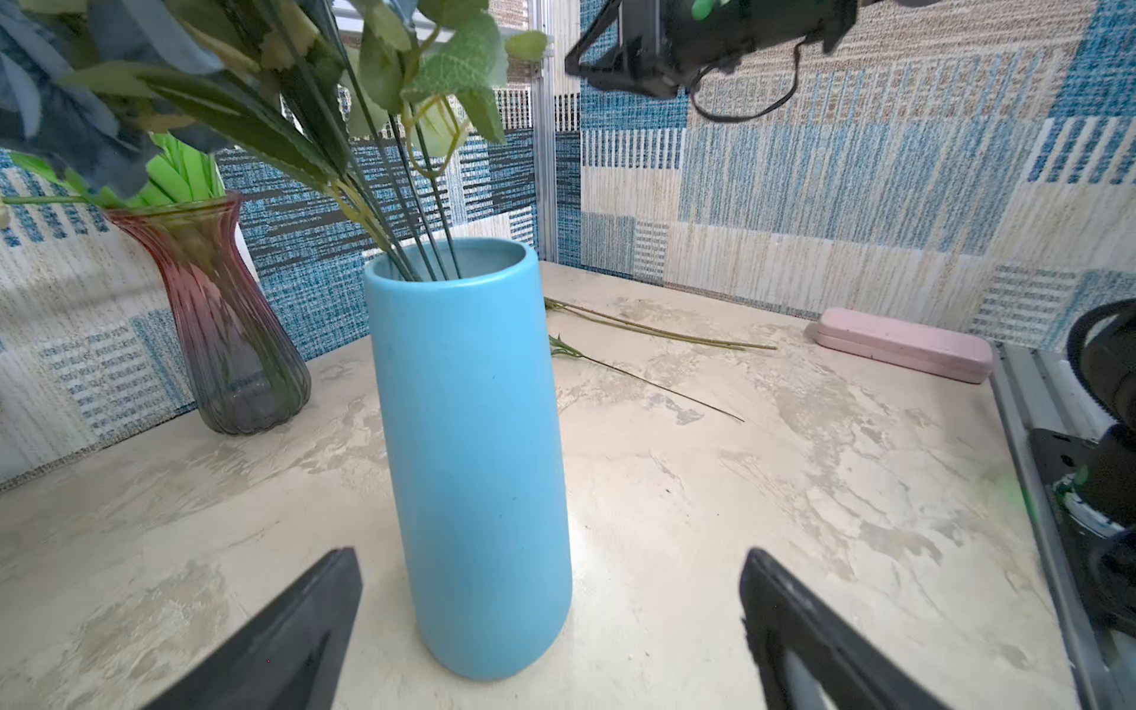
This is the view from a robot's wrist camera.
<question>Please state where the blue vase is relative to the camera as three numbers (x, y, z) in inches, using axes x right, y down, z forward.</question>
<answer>-1.2, -0.1, 5.7</answer>
